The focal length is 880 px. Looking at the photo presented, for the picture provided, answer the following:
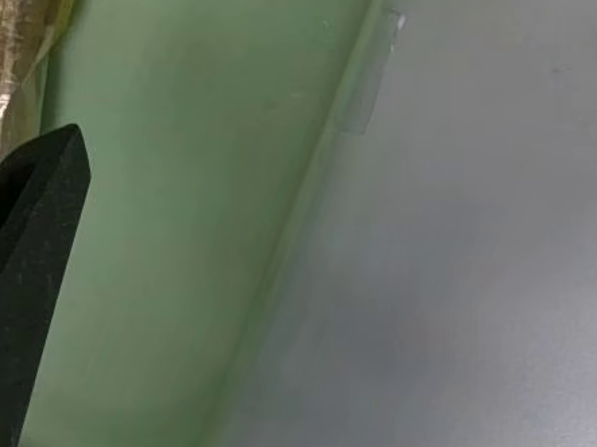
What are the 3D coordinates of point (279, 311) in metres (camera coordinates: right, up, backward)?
(-0.004, -0.022, -0.216)

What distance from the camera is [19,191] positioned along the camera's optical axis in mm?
103

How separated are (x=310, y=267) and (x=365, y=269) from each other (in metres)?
0.01

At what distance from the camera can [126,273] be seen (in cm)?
22.4

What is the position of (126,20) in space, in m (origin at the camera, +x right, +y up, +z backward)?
(-0.043, 0.051, -0.221)

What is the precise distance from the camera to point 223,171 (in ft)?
0.71

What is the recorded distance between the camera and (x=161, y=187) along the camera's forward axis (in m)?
0.22

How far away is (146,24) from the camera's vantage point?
220mm

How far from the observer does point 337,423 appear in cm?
21.5

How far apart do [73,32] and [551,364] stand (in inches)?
5.67

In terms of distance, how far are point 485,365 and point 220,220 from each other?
7.3cm

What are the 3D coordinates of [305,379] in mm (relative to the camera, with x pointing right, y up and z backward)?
(2, -38, -216)

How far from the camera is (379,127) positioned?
0.21 meters

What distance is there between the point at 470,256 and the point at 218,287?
0.06 m

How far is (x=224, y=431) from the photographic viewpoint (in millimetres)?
220

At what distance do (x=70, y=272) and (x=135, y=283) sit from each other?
0.69 inches

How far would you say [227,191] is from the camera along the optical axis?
21.8cm

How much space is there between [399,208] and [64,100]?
0.09 meters
